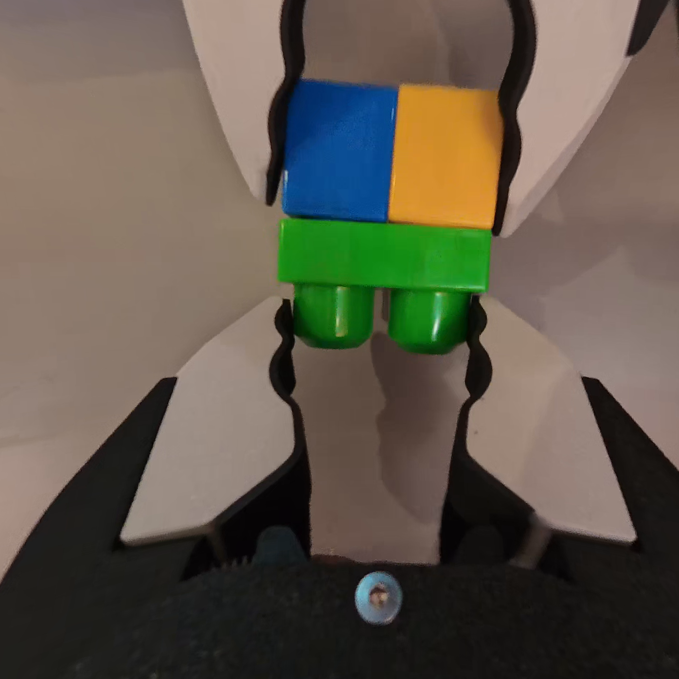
In this photo, of point x=652, y=444 and point x=445, y=363, the more distant one is point x=445, y=363.
In this photo, of point x=246, y=316 and point x=622, y=456, the more distant one is point x=246, y=316.
In this photo, of point x=371, y=102 and point x=289, y=431, the more distant one is point x=371, y=102.
The camera is separated from point x=413, y=243 by 11 centimeters.
The vector from point x=289, y=431 to point x=652, y=444 has a length of 7 centimeters.
From point x=413, y=243 to point x=445, y=363 it is 10 centimeters.
Going straight from point x=246, y=316 to point x=371, y=102 covers 7 centimeters.
